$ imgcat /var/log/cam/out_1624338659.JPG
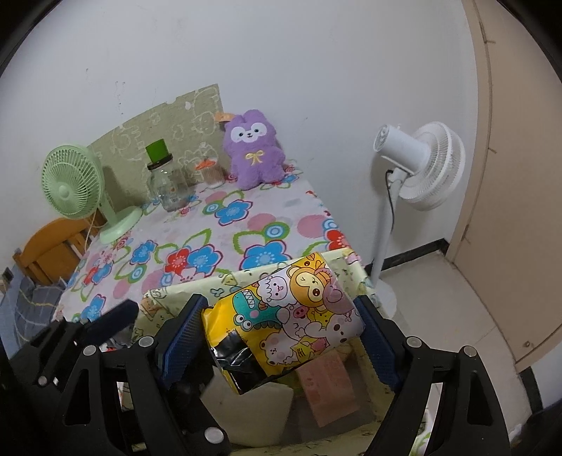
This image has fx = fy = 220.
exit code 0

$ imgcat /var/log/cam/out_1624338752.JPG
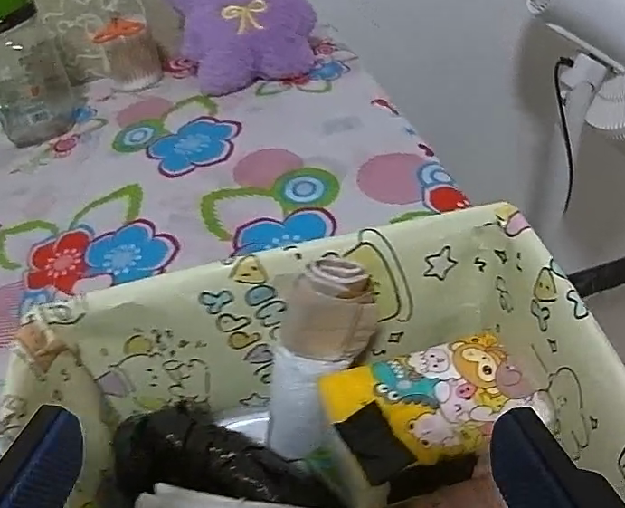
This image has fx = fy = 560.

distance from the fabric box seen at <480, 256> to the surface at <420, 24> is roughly 563mm
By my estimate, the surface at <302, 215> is 370mm from the camera.
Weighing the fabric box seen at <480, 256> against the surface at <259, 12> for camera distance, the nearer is the fabric box seen at <480, 256>.
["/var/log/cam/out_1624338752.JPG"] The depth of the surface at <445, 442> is 172mm.
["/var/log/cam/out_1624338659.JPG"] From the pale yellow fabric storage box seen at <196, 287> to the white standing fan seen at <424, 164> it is 617mm.
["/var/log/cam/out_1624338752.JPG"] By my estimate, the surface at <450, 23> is 690mm from the camera.
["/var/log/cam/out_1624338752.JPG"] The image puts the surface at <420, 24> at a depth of 682mm.
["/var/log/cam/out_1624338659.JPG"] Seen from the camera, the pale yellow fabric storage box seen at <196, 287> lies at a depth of 173mm.
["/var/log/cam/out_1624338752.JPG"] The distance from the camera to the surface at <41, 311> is 189mm.
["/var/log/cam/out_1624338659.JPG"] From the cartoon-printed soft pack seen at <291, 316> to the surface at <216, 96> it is 601mm.
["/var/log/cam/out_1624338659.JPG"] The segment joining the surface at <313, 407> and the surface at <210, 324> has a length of 113mm.
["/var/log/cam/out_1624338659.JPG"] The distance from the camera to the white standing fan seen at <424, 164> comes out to 475mm.
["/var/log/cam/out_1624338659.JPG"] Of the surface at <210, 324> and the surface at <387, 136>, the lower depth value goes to the surface at <210, 324>.
